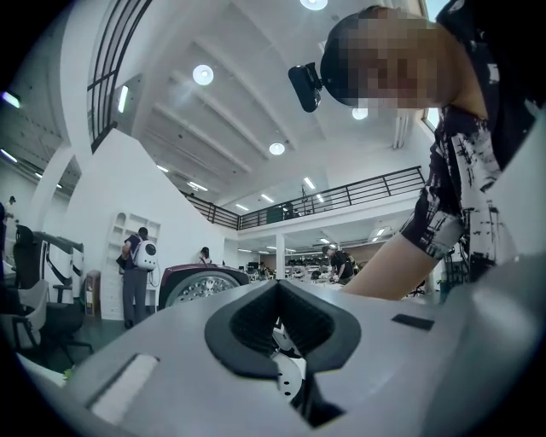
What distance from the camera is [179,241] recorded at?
270.3cm

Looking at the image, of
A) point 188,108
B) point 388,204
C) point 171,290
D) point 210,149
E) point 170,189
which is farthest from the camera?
point 210,149

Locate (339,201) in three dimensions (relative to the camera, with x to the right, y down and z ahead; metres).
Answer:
(2.257, -0.552, 4.247)

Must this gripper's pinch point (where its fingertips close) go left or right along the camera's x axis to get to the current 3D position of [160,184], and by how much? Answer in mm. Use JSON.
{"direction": "left", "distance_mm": 2786}

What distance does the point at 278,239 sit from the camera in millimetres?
4919

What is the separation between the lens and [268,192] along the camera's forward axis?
7962mm

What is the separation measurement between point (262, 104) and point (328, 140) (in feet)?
10.233

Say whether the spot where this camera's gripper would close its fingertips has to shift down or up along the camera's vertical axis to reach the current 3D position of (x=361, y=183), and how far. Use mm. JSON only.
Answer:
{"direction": "up", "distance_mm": 1234}

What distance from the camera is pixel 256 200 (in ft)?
28.841

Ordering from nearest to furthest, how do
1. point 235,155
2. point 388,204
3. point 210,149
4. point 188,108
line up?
point 388,204 → point 188,108 → point 210,149 → point 235,155

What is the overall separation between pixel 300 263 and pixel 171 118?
7733mm

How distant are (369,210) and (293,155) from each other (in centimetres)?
423.8

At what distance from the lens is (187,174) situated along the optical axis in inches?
260.79

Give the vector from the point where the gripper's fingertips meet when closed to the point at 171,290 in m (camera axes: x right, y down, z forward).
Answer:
(-0.249, 0.117, 0.119)

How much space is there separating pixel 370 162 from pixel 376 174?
2.050 ft

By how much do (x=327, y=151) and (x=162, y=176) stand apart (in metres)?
6.012

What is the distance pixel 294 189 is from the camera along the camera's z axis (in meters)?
7.598

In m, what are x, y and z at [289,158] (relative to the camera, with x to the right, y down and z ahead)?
(0.727, -2.911, 5.988)

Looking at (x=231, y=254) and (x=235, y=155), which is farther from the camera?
(x=231, y=254)

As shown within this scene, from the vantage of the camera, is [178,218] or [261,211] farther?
[261,211]

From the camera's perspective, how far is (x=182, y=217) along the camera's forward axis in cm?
290.1

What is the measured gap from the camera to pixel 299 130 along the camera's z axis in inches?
187.95

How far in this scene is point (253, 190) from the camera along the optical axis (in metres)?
7.076

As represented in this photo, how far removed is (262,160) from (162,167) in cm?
575.0

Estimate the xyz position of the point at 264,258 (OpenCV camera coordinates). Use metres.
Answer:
(-0.731, 3.006, 9.257)

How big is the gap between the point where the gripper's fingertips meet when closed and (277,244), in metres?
4.847

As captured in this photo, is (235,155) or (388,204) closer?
(388,204)
